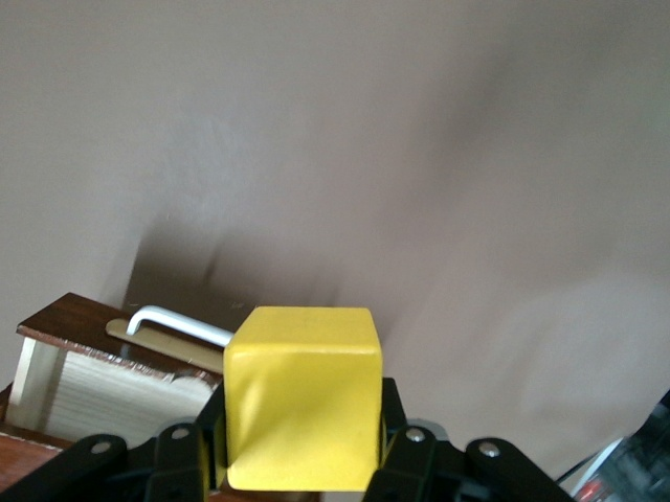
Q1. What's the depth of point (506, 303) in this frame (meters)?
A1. 0.574 meters

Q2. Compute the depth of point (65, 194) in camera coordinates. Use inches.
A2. 20.0 inches

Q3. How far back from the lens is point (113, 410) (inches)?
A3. 18.2 inches

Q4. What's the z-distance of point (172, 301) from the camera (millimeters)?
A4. 559 millimeters

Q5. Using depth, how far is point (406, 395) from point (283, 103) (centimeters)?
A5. 45.6 centimeters

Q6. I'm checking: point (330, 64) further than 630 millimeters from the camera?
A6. No

